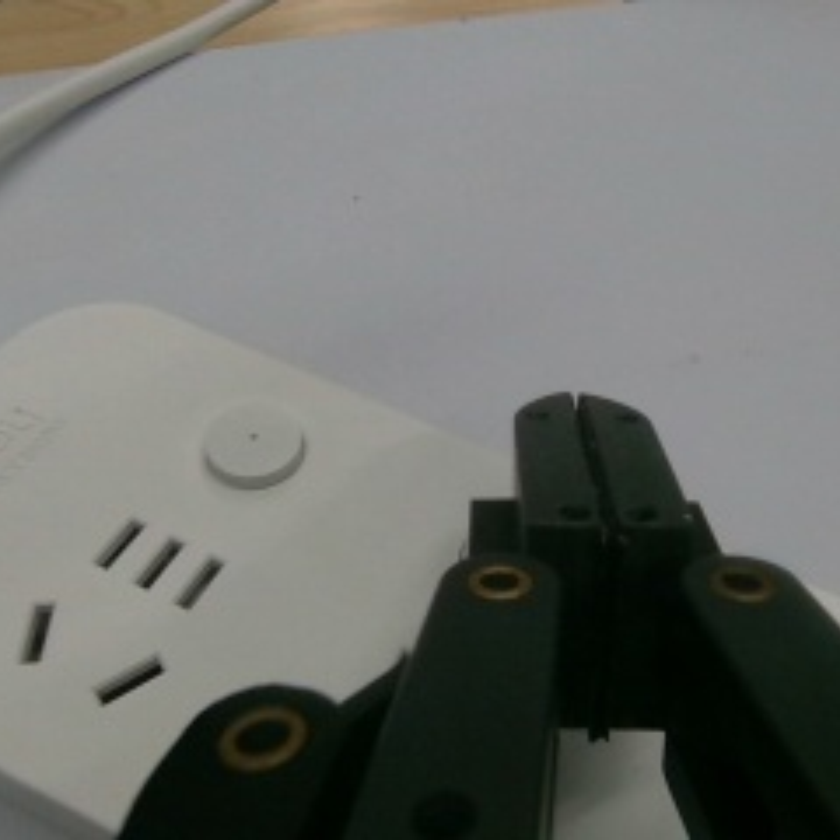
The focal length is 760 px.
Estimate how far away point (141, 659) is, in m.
0.093
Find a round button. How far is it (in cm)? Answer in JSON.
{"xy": [253, 442], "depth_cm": 11.2}
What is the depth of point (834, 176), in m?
0.245
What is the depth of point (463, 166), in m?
0.219
